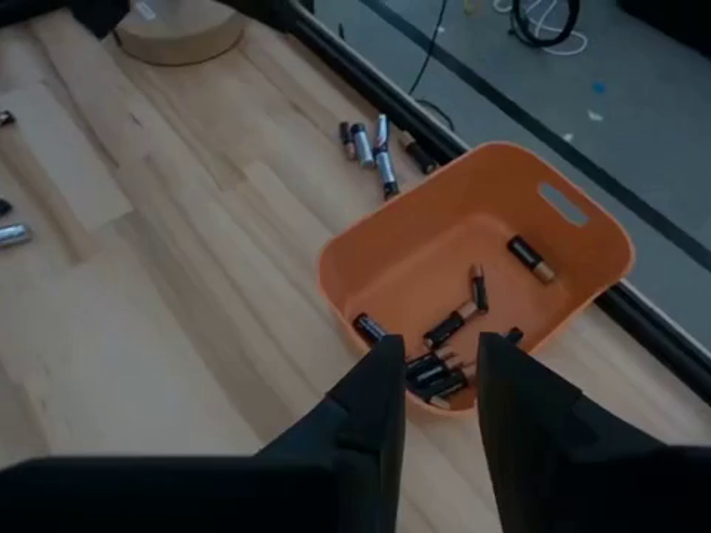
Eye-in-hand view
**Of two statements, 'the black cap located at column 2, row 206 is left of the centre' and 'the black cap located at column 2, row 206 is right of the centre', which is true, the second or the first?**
the first

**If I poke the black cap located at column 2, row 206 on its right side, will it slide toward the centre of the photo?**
no

